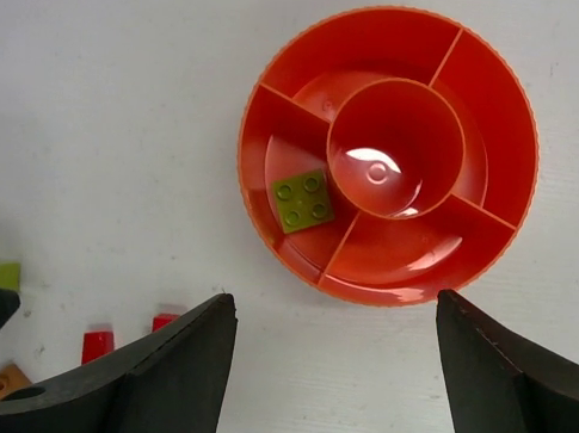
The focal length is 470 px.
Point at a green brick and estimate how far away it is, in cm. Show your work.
Pixel: (300, 196)
Edges: (296, 175), (310, 227)
Size in pixels = √((310 − 296)² + (227 − 175)²) = 54 px
True size ≈ 3.2 cm
Distance = focal length × true size / size in pixels = 470 × 3.2 / 54 = 27.9 cm
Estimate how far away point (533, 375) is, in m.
0.080
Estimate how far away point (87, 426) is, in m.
0.067
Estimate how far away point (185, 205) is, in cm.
32.2
